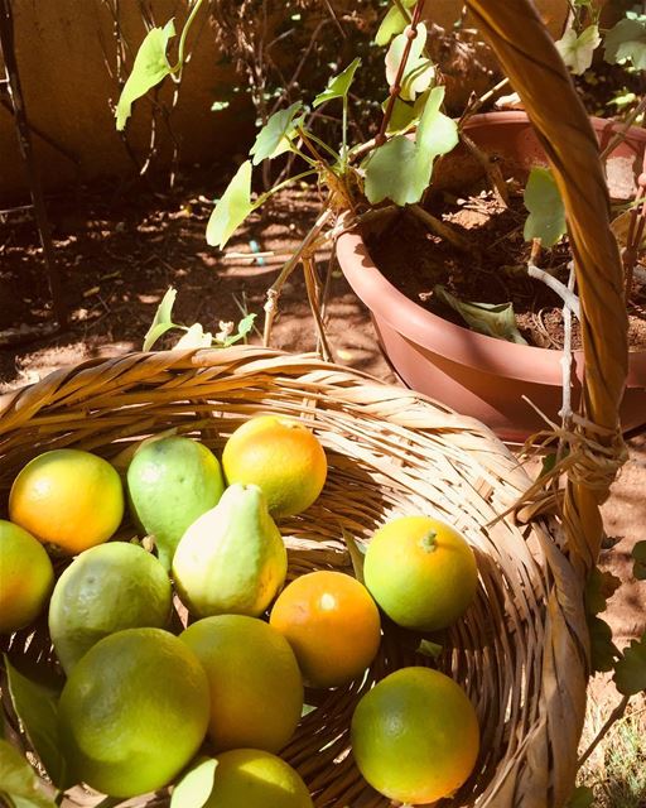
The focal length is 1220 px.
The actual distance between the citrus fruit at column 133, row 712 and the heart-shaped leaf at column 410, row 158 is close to 45.4 cm.
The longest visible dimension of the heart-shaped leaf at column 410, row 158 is 10.0 cm.
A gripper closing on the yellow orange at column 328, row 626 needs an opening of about 7.2 cm.
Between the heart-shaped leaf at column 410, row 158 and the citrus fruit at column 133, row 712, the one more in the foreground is the citrus fruit.
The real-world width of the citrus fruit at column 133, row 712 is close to 8.2 cm.
